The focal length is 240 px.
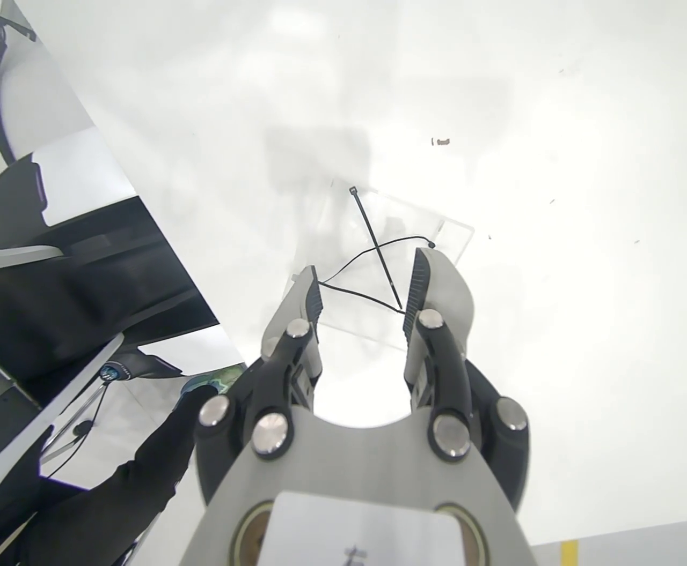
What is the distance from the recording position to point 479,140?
15.7 cm

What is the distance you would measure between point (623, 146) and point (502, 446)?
0.207 metres

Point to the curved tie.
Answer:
(409, 239)

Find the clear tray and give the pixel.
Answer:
[455,231]

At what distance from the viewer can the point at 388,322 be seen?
8.13 inches

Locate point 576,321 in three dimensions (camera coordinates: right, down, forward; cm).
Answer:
(17.9, 4.8, 20.2)

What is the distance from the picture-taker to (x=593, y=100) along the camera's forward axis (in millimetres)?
148

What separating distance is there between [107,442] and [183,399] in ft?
2.606

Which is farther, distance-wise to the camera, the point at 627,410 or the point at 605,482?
the point at 605,482

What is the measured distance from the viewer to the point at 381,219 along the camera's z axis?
176 millimetres

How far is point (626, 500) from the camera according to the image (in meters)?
0.283

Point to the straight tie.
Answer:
(378,248)

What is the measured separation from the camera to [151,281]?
1.678 feet

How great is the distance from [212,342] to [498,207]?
66.7cm

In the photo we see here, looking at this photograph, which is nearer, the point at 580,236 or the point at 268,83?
the point at 268,83

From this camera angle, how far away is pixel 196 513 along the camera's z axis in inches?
53.38

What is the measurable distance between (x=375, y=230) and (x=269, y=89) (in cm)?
11.2

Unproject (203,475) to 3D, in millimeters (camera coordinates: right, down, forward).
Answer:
(-40, 53, 60)

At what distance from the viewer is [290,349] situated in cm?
8.0

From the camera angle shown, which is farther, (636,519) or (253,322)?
(636,519)
